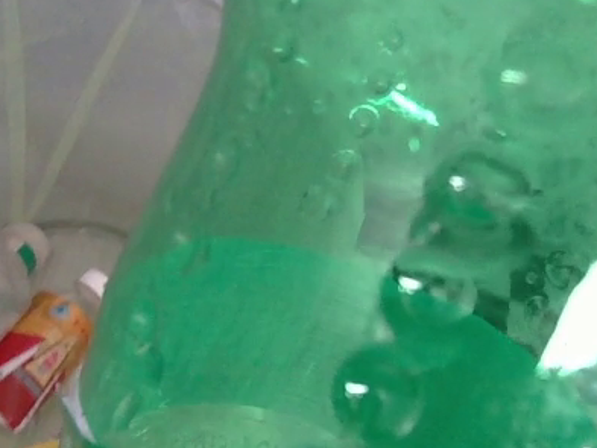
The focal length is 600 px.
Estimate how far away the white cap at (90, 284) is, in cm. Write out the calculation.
True span ≈ 3.3 cm
Endpoints: (84, 305), (96, 269)
Apparent span = sqrt((96 - 84)^2 + (305 - 269)^2) = 38 px
Depth = focal length * true span / apparent span = 600 * 3.3 / 38 = 52.1 cm
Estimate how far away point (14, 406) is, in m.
0.414
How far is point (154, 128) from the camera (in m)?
0.380
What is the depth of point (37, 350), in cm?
42.8
